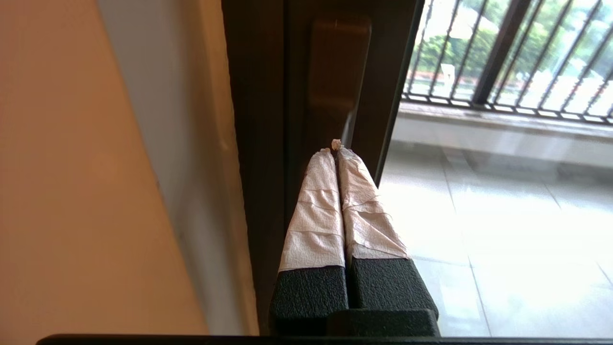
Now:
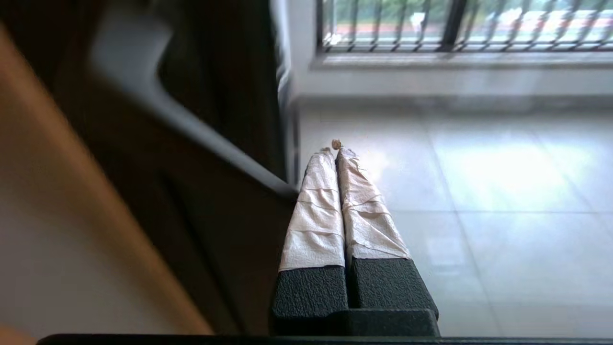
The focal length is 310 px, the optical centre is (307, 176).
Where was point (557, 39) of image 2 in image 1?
[587, 111]
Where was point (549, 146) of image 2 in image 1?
[571, 214]
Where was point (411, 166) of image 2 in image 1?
[431, 214]
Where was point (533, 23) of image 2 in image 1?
[565, 92]
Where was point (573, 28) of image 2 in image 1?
[604, 100]
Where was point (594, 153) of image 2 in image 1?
out of view
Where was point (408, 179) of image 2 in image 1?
[427, 227]
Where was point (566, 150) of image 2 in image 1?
[589, 221]
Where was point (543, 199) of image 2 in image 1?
[562, 267]
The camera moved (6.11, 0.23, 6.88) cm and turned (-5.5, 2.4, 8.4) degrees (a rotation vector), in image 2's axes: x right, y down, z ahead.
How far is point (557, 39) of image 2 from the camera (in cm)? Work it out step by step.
Same point in image 1: (587, 111)
Lens distortion: small
Corrected for the turn = (587, 111) rotated by (5.5, -2.4, -8.4) degrees = (558, 43)
Shift in y = 43 − 39 = 4 px, too small to triangulate
Estimated depth ≈ 174.9 cm
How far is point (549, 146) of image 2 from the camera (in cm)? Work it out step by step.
Same point in image 1: (571, 214)
Lens distortion: small
Corrected for the turn = (571, 214) rotated by (5.5, -2.4, -8.4) degrees = (550, 147)
Shift in x = 550 − 549 = 1 px, too small to triangulate
Estimated depth ≈ 167.1 cm
